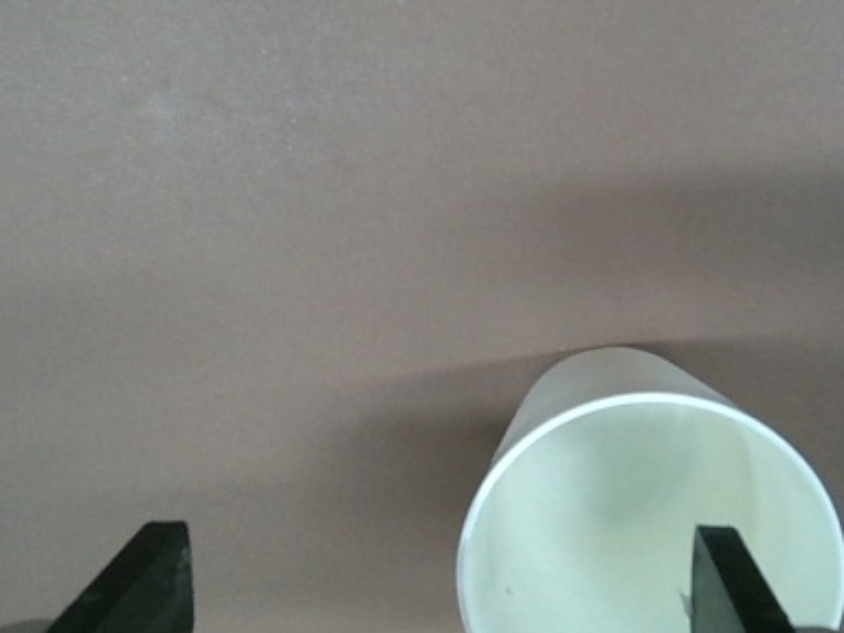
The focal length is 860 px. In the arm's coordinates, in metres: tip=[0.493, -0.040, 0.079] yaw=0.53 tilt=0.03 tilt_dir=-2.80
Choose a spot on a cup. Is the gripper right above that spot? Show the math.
Cup: pixel (623, 456)
Going straight down, the gripper lands at: (469, 438)
Offset right in the image ~ 0.045 m
Offset up in the image ~ -0.004 m
Image right, in the arm's axes = (cos(yaw), sin(yaw)) = (cos(0.53), sin(0.53)) = (0.863, 0.506)
Image up, in the arm's axes = (-sin(yaw), cos(yaw)) = (-0.506, 0.863)
Move = offset right * image right + offset up * image up = 0.045 * (0.863, 0.506) + (-0.004) * (-0.506, 0.863) = (0.041, 0.019) m
Goal = tip + move = (0.493, -0.040) + (0.041, 0.019) = (0.534, -0.021) m
Length of the move = sqrt(0.041**2 + 0.019**2) = 0.045 m
Lined up (within 0.02 m)? 0.045 >= 0.02, so no
